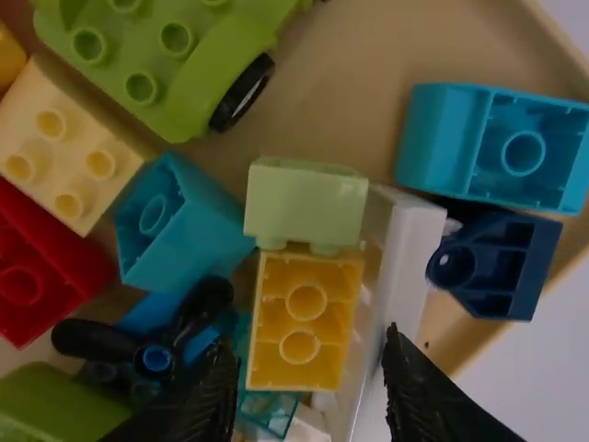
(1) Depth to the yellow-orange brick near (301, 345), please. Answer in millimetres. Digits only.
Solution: 108
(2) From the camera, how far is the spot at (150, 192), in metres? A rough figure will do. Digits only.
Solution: 0.11
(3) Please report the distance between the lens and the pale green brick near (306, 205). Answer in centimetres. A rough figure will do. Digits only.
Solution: 9
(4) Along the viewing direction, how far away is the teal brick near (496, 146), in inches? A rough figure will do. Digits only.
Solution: 4
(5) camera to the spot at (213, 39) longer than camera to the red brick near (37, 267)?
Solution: no
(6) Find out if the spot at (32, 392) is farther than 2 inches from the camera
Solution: yes
